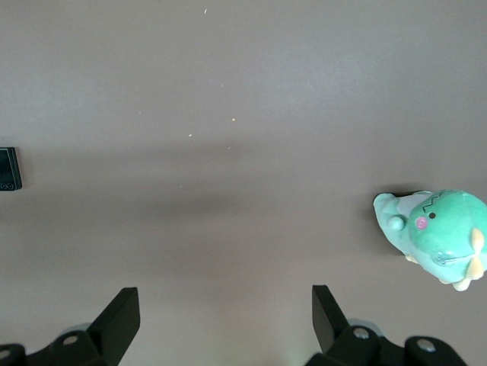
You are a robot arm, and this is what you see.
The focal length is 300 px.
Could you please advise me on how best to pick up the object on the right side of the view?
Grasp it gently around the middle of its body, since it looks soft and will squash under a firm squeeze.

The green plush toy at pixel (437, 232), left or right of the fingertips, and how much, in inches?
right 10.3

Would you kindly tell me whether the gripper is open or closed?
It is open.

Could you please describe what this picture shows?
A teal-green plush toy with pink cheeks lies on a plain greyish surface to the right, part of a dark object shows at the left edge, and two black gripper fingers reach in from the bottom.

